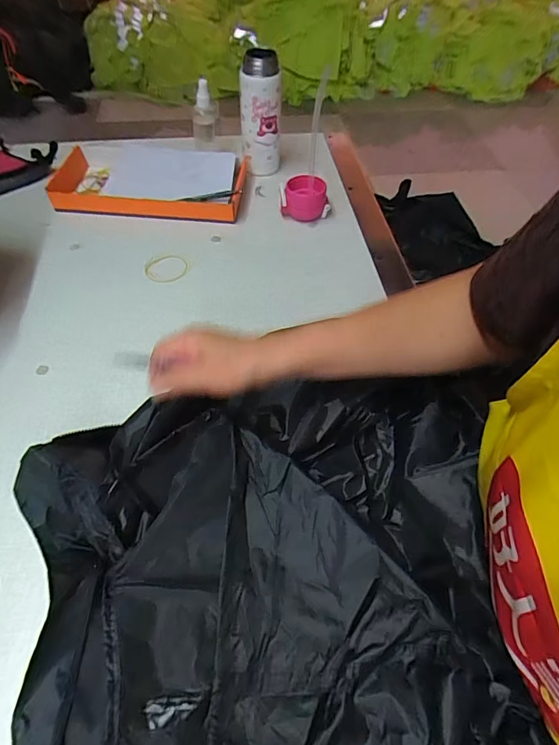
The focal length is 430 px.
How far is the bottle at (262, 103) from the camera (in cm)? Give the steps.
Endpoints: (259, 47), (259, 176)
True size ≈ 22.1 cm
Size in pixels = 176 − 47 = 129 px
Distance = focal length × true size / size in pixels = 430 × 22.1 / 129 = 73.7 cm
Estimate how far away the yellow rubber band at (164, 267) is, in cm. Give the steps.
Endpoints: (144, 273), (189, 265)
True size ≈ 6.9 cm
Size in pixels = √((189 − 144)² + (273 − 265)²) = 46 px
Distance = focal length × true size / size in pixels = 430 × 6.9 / 46 = 64.5 cm
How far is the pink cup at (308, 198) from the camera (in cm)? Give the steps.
Endpoints: (304, 173), (304, 223)
True size ≈ 8.3 cm
Size in pixels = 223 − 173 = 50 px
Distance = focal length × true size / size in pixels = 430 × 8.3 / 50 = 71.4 cm
